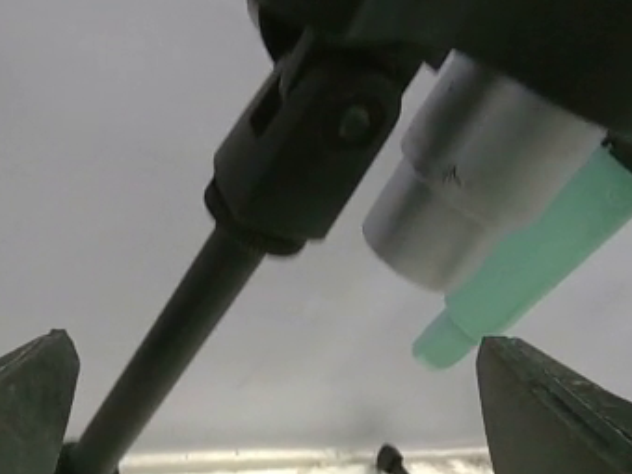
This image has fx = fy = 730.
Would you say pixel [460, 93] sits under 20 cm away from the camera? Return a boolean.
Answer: true
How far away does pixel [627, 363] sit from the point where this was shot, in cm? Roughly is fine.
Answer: 59 cm
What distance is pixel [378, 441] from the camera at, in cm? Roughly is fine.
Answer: 49 cm
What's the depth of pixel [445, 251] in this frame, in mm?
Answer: 136 mm
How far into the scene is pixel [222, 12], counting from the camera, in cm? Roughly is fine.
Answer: 22 cm
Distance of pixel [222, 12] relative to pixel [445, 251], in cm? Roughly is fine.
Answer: 12 cm
